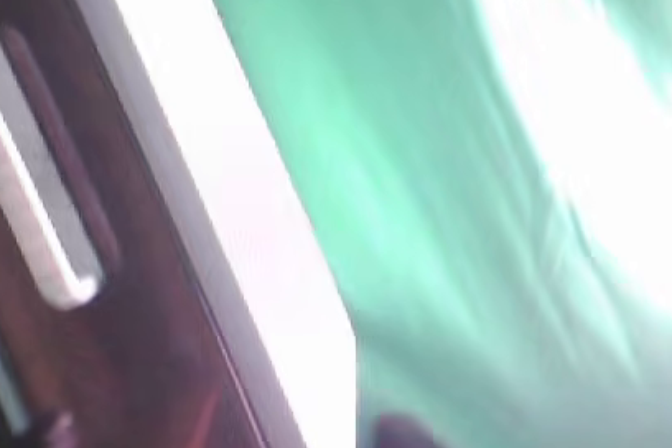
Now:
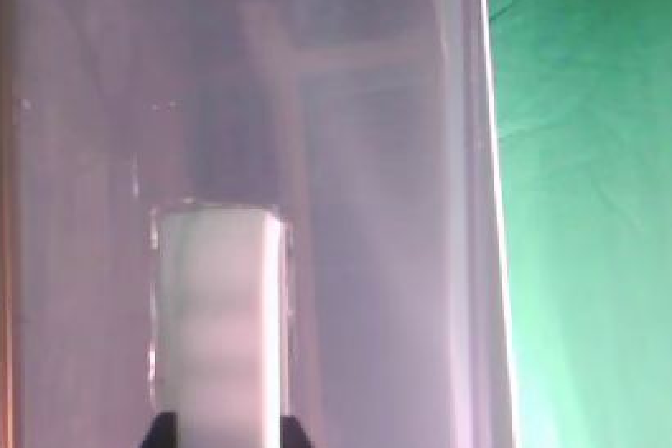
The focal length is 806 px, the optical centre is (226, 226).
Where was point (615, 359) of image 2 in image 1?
[391, 86]
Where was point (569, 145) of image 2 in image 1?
out of view
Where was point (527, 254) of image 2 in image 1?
[286, 17]
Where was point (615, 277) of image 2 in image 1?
[368, 10]
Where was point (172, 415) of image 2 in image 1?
on the gripper
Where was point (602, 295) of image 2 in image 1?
[362, 31]
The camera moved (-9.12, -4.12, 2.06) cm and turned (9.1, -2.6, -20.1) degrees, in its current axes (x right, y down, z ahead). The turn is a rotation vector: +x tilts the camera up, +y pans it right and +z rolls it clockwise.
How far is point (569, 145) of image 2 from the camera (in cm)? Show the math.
Match in image 1: out of view, so can't triangulate
Estimated depth ~ 47.5 cm
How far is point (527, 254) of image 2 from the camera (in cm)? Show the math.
Match in image 1: (286, 17)
Lens distortion: small
With the camera's turn undone = (286, 17) rotated by (-9.1, 2.6, 20.1) degrees = (365, 185)
Disparity in x = 365 - 527 = -162 px
Pixels from centre = 365 - 226 = 139 px
Depth = (focal length * move right - pixels from centre * move ahead) / disparity = (806 * (-9.12) - 139 * 2.06) / (-162) = (-7350.72 - 286.34) / (-162) = -7637.06 / (-162) = 47.1 cm
